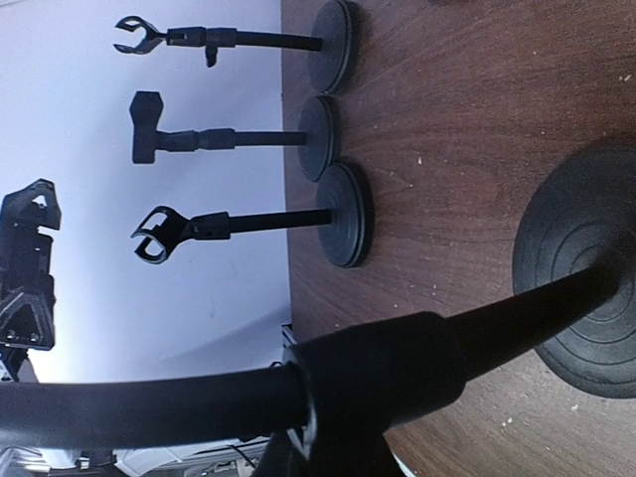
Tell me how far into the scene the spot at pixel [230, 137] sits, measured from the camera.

Maybe 35.9 centimetres.

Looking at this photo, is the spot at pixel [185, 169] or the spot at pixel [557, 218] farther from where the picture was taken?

My answer is the spot at pixel [185, 169].

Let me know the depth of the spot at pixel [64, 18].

It's 43.1 centimetres away.

